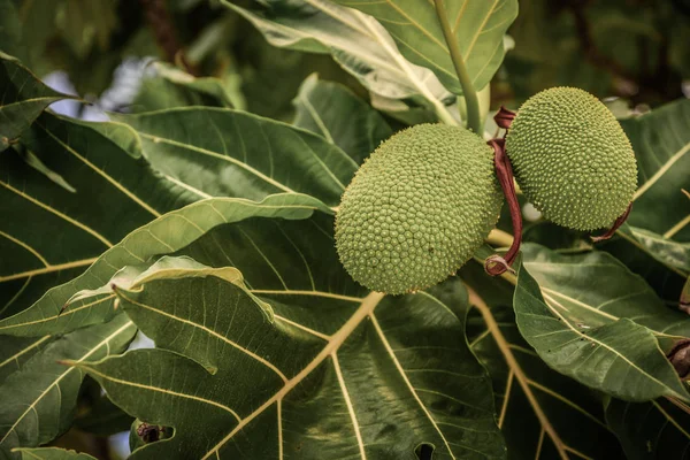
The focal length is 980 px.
Question: Where along the depth axis is the large lobed leaf near <297, 355>, counting from the camera (metres)? Digits only.
Answer: 0.692

